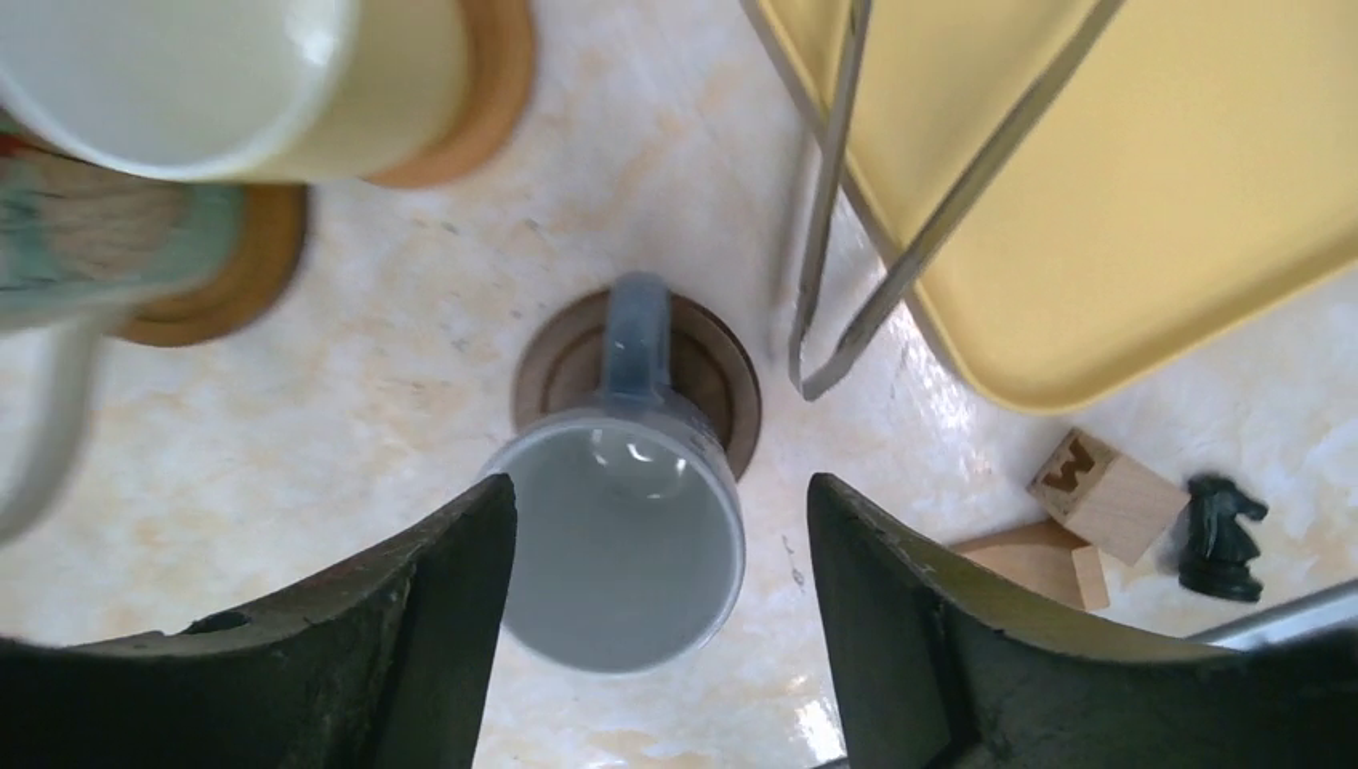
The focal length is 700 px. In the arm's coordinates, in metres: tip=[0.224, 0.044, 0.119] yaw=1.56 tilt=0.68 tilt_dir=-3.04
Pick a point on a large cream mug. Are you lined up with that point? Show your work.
Large cream mug: pixel (322, 68)
Where the gripper would land if it went straight down: (686, 407)
Offset right in the image ≈ -0.063 m
Offset up in the image ≈ 0.083 m
Image right, in the arm's axes = (cos(yaw), sin(yaw)) = (cos(1.56), sin(1.56)) = (0.011, 1.000)
Image up, in the arm's axes = (-sin(yaw), cos(yaw)) = (-1.000, 0.011)
Move = offset right * image right + offset up * image up = -0.063 * (0.011, 1.000) + 0.083 * (-1.000, 0.011) = (-0.084, -0.062) m
Goal = tip + move = (0.224, 0.044) + (-0.084, -0.062) = (0.140, -0.018) m
Length of the move = sqrt((-0.084)^2 + (-0.062)^2) = 0.104 m
Lined up (within 0.02 m)? 0.104 >= 0.02, so no
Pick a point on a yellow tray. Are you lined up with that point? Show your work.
Yellow tray: pixel (1161, 217)
Where the gripper would land if it went straight down: (686, 407)
Offset right in the image ≈ 0.155 m
Offset up in the image ≈ 0.063 m
Image right, in the arm's axes = (cos(yaw), sin(yaw)) = (cos(1.56), sin(1.56)) = (0.011, 1.000)
Image up, in the arm's axes = (-sin(yaw), cos(yaw)) = (-1.000, 0.011)
Move = offset right * image right + offset up * image up = 0.155 * (0.011, 1.000) + 0.063 * (-1.000, 0.011) = (-0.061, 0.156) m
Goal = tip + move = (0.224, 0.044) + (-0.061, 0.156) = (0.163, 0.200) m
Length of the move = sqrt((-0.061)^2 + 0.156^2) = 0.168 m
Lined up (within 0.02 m)? 0.168 >= 0.02, so no
